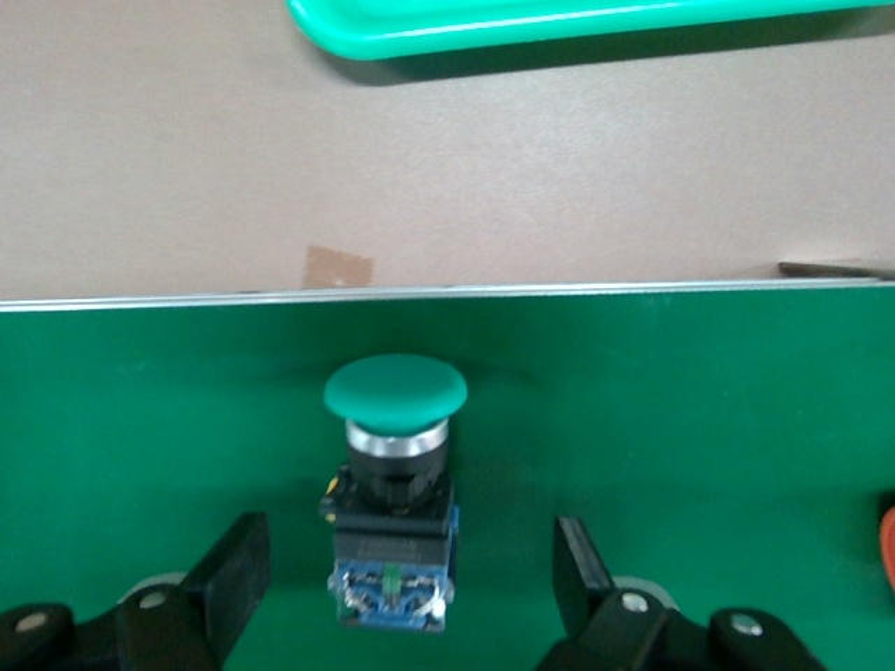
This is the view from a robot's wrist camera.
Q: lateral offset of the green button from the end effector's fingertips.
left 0.005 metres
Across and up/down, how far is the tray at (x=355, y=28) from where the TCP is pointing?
left 0.023 metres, then up 0.167 metres
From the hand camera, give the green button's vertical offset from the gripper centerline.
up 0.046 metres
